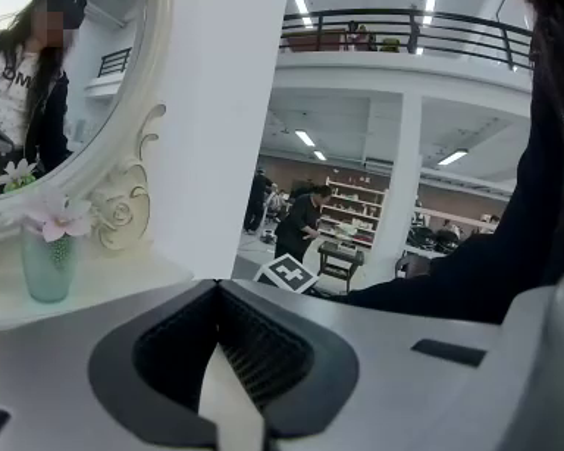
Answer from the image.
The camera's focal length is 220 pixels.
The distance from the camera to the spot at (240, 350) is 9.8 cm.
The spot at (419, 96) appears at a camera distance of 201.9 cm.
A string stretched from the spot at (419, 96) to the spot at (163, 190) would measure 266.1 cm.
